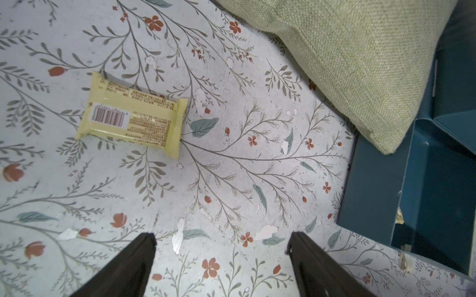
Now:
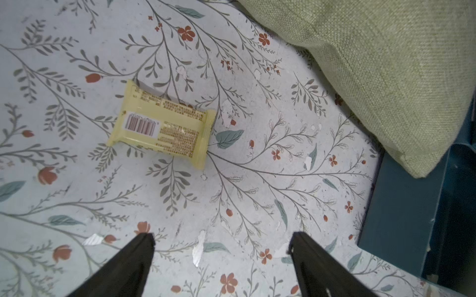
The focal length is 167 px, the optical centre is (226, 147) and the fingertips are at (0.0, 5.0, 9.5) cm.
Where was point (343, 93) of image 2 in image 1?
[312, 76]
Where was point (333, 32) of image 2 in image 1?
[293, 14]
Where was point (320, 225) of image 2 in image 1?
[300, 206]
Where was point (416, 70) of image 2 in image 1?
[373, 48]
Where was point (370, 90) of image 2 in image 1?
[335, 70]
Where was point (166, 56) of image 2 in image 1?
[134, 47]
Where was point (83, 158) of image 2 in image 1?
[51, 153]
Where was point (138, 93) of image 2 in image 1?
[104, 84]
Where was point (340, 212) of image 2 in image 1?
[318, 193]
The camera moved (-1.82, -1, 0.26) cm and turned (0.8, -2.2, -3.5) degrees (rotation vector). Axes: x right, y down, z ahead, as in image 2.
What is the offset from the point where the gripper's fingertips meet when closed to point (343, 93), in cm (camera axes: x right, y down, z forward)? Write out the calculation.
Match in image 1: (312, 76)
Lens distortion: small
Corrected for the turn = (312, 76) rotated by (-0.8, 2.2, 3.5) degrees = (324, 83)
Disparity in x = 324 - 343 = -19 px
Pixels from centre = 324 - 226 = 98 px
Depth = (focal length · move right - pixels from centre · move ahead) / disparity = (167 · (-1.82) - 98 · 0.26) / (-19) = (-303.94 - 25.48) / (-19) = -329.42 / (-19) = 17.3 cm
Right of the camera ≈ 12.1 cm
Down from the camera ≈ -5.3 cm
Offset = (right, down, depth) - fingertips = (12.1, -5.3, 17.3) - (0.0, 5.0, 9.5) = (12.1, -10.3, 7.8) cm
If I closed now, would that point be between the fingertips? no
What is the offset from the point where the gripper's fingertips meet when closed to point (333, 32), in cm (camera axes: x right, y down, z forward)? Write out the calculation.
Match in image 1: (293, 14)
Lens distortion: small
Corrected for the turn = (293, 14) rotated by (-0.8, 2.2, 3.5) degrees = (308, 20)
Disparity in x = 308 - 333 = -25 px
Pixels from centre = 308 - 226 = 82 px
Depth = (focal length · move right - pixels from centre · move ahead) / disparity = (167 · (-1.82) - 82 · 0.26) / (-25) = (-303.94 - 21.32) / (-25) = -325.26 / (-25) = 13.0 cm
Right of the camera ≈ 8.4 cm
Down from the camera ≈ -8.4 cm
Offset = (right, down, depth) - fingertips = (8.4, -8.4, 13.0) - (0.0, 5.0, 9.5) = (8.4, -13.4, 3.5) cm
If I closed now, would that point be between the fingertips? no
